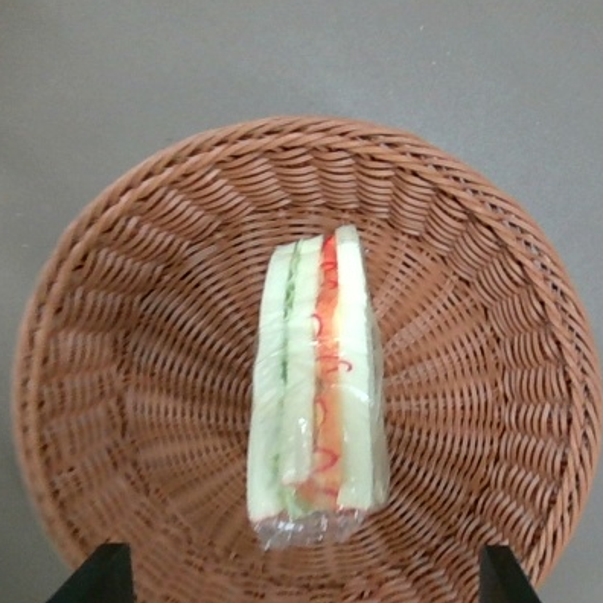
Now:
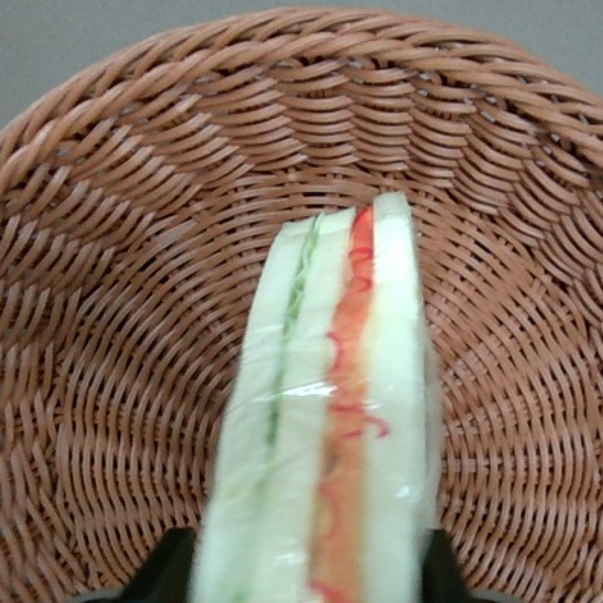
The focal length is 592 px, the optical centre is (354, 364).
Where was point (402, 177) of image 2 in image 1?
[355, 212]
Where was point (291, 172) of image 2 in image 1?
[280, 211]
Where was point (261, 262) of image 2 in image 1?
[262, 272]
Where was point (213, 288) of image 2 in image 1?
[230, 290]
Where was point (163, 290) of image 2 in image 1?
[197, 292]
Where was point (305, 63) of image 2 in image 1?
[285, 149]
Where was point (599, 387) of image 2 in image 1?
[495, 350]
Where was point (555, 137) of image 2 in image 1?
[443, 191]
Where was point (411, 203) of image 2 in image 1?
[362, 229]
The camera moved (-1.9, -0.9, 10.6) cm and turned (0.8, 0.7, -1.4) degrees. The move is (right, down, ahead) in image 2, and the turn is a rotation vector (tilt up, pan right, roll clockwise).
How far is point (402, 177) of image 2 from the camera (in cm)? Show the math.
Match in image 1: (355, 212)
Lens distortion: small
With the camera's turn undone = (355, 212) rotated by (-0.8, -0.7, 1.4) degrees = (351, 221)
Disparity in x = 351 - 402 = -51 px
Pixels from centre = 351 - 354 = -3 px
Depth = (focal length * move right - pixels from centre * move ahead) / disparity = (592 * (-1.9) - (-3) * 10.6) / (-51) = (-1124.8 - (-31.8)) / (-51) = -1093 / (-51) = 21.4 cm
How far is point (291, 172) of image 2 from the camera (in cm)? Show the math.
Match in image 1: (280, 211)
Lens distortion: small
With the camera's turn undone = (280, 211) rotated by (-0.8, -0.7, 1.4) degrees = (277, 218)
Disparity in y = 218 - 172 = 46 px
Pixels from centre = 218 - 364 = -146 px
Depth = (focal length * move down - pixels from centre * move ahead) / disparity = (592 * (-0.9) - (-146) * 10.6) / 46 = (-532.8 - (-1547.6)) / 46 = 1014.8 / 46 = 22.1 cm
